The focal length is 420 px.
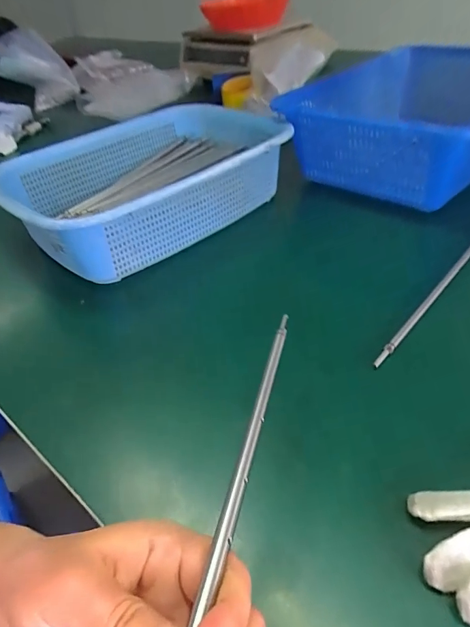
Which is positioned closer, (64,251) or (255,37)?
(64,251)

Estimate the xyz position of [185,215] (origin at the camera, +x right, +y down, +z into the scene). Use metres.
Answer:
(-0.054, -0.106, 0.463)

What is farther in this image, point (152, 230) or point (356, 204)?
point (356, 204)

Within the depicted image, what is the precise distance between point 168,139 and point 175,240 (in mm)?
216

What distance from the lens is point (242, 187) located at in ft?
1.655

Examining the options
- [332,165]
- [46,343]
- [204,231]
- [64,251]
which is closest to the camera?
[64,251]

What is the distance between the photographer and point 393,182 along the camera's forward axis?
0.515 meters

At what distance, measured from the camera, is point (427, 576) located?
0.697ft

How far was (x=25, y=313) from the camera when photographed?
0.822 m

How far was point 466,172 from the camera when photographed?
505mm

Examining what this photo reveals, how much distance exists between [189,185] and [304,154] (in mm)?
216

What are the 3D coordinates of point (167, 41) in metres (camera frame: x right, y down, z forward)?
(-0.164, -0.664, 1.065)

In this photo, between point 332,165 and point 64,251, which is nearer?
point 64,251

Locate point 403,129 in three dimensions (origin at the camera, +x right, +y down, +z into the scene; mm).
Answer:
(172, -187, 441)

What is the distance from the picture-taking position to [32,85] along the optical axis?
88.0 cm

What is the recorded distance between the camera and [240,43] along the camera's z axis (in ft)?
2.675

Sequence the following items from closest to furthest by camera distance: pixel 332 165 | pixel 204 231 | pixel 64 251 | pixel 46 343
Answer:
pixel 64 251 < pixel 204 231 < pixel 332 165 < pixel 46 343

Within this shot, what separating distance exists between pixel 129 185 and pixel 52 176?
0.308 feet

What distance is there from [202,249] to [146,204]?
0.379 ft

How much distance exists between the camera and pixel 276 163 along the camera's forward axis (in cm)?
52.3

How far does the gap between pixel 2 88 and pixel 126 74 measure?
10.66 inches

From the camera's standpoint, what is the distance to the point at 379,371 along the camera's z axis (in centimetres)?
33.1

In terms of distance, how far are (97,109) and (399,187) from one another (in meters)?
0.633
